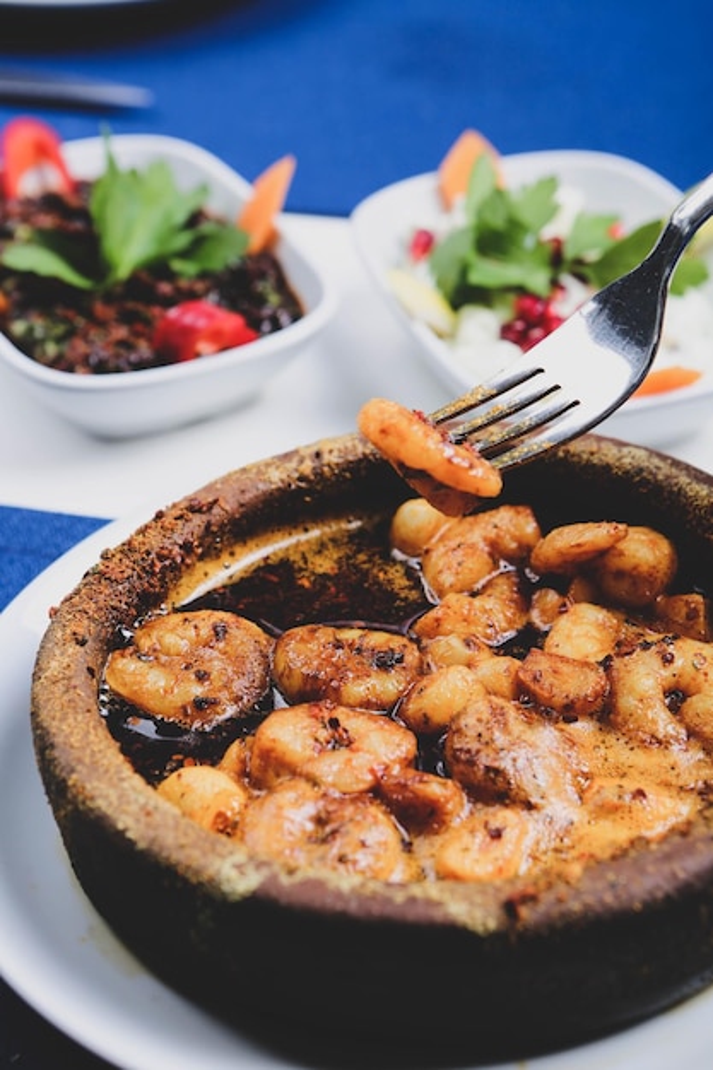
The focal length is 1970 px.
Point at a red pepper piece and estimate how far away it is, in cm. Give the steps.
Location: (199, 330)
Opposite edges: (154, 335), (255, 330)
Size in the image = sqrt((255 - 154)^2 + (335 - 330)^2) = 101 px
Actual size: about 3.0 cm
Distance from the camera = focal length * actual size / size in the image = 1970 * 3.0 / 101 = 58.5 cm
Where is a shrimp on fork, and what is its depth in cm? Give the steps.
Location: (430, 457)
Opposite edges: (363, 407), (494, 496)
Size in the image = sqrt((494 - 363)^2 + (496 - 407)^2) = 158 px
Actual size: about 3.5 cm
Distance from the camera = focal length * actual size / size in the image = 1970 * 3.5 / 158 = 43.6 cm
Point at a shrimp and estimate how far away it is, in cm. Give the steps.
Location: (325, 833)
Opposite edges: (245, 812), (406, 852)
Size in the image = sqrt((406 - 245)^2 + (852 - 812)^2) = 166 px
Actual size: about 3.3 cm
Distance from the camera = focal length * actual size / size in the image = 1970 * 3.3 / 166 = 39.2 cm
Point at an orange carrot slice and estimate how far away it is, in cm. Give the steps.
Location: (267, 204)
Opposite edges: (248, 252), (286, 156)
Size in the image = sqrt((286 - 248)^2 + (252 - 156)^2) = 103 px
Actual size: about 3.4 cm
Distance from the camera = focal length * actual size / size in the image = 1970 * 3.4 / 103 = 65.0 cm
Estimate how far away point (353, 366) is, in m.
0.628
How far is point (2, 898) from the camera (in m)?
0.413
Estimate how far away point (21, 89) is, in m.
0.759
